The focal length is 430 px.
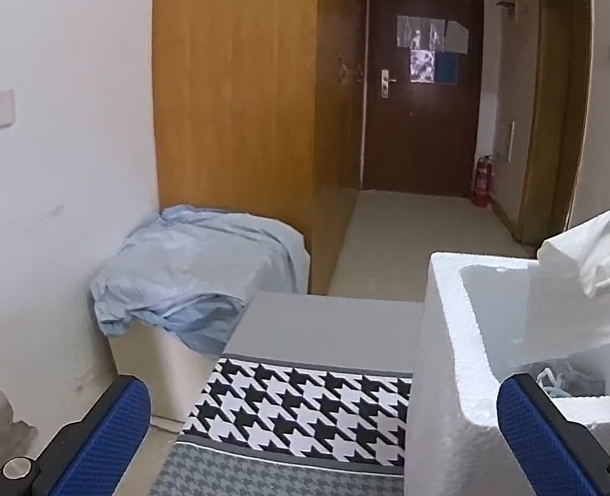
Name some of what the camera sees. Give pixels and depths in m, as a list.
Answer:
- houndstooth cover (291, 395): 0.392 m
- foam box (458, 450): 0.151 m
- blue-covered bin (194, 285): 1.108 m
- cloth (588, 285): 0.156 m

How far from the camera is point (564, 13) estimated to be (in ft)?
6.718

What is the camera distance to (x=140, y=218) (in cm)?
142.4

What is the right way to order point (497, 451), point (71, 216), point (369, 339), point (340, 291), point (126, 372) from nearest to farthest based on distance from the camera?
point (497, 451) < point (369, 339) < point (71, 216) < point (126, 372) < point (340, 291)

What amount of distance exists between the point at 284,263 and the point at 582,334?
1.181 metres

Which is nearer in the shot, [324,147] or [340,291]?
[324,147]

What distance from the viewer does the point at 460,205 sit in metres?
3.539

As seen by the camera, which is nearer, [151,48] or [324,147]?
[151,48]

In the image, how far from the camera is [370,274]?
231.7cm

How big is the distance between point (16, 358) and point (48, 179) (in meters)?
0.459

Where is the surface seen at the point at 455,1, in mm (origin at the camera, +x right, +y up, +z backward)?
(1308, 2189, -3123)

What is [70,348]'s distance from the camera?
106.7 cm

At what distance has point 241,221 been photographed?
1.433 m

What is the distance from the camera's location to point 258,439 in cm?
33.8

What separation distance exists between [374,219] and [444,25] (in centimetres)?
189.2

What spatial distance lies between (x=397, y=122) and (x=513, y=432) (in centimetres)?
381.7

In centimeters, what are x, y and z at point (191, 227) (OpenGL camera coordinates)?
(-38.6, 7.1, -141.7)

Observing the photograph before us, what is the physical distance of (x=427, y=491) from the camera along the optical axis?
19.0 centimetres
